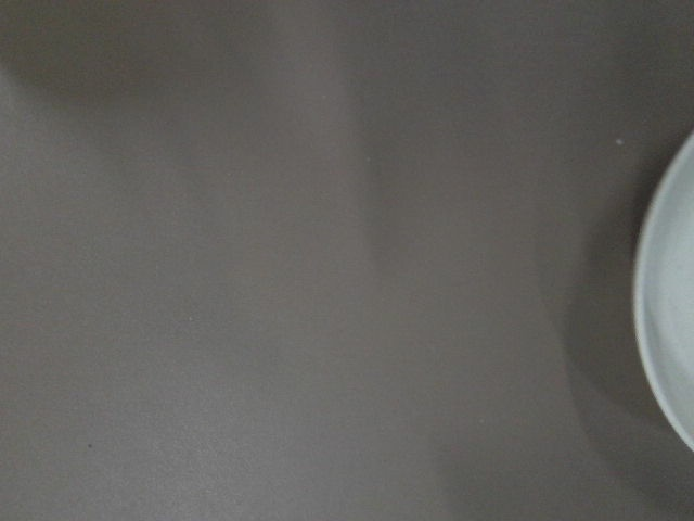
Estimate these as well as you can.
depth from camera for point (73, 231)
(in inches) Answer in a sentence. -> The estimated depth of point (73, 231) from the camera is 8.7 in.
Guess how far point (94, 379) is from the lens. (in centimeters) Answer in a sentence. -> Measured from the camera, point (94, 379) is 23.2 cm away.
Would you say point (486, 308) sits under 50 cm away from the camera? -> yep
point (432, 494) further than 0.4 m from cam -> nope
